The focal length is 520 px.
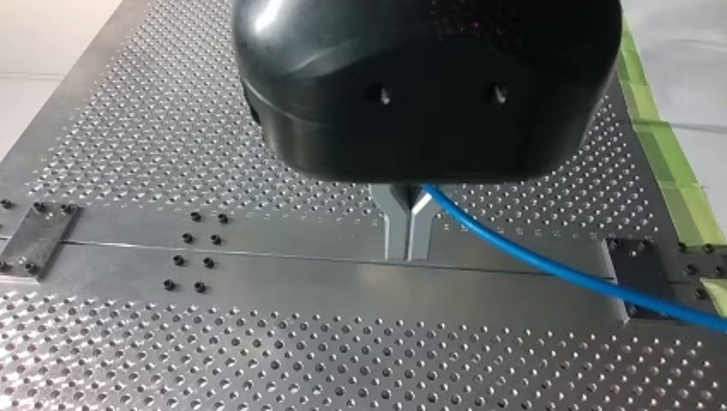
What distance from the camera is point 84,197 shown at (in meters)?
0.59

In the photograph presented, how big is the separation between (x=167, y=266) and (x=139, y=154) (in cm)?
18.1

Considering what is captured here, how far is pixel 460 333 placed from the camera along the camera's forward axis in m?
0.49

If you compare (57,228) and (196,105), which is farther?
(196,105)

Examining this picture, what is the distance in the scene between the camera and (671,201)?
23.91 inches

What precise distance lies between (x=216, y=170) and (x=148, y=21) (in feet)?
1.23

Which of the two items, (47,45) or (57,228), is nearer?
(57,228)

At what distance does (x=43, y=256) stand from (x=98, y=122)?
0.719ft

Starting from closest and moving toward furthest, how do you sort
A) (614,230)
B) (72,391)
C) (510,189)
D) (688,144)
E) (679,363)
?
(72,391)
(679,363)
(614,230)
(510,189)
(688,144)

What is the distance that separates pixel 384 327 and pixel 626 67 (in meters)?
0.58

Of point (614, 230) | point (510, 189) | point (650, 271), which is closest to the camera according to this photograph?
point (650, 271)

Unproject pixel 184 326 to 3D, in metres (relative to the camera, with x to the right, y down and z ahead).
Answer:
(-0.173, 0.098, 0.489)

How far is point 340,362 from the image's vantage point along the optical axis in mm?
467

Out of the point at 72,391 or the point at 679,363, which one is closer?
the point at 72,391

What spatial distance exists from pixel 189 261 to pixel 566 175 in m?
0.45

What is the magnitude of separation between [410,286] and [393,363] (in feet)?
0.28

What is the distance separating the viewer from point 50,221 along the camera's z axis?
56.0cm

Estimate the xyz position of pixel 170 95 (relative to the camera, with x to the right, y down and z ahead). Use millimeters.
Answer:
(-272, -174, 717)

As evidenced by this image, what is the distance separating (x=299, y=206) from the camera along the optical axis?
0.59m

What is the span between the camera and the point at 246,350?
0.47 meters

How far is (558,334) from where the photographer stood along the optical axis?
0.49m

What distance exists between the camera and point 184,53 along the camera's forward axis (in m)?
0.78

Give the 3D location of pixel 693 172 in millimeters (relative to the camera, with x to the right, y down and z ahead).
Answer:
(398, -61, 641)
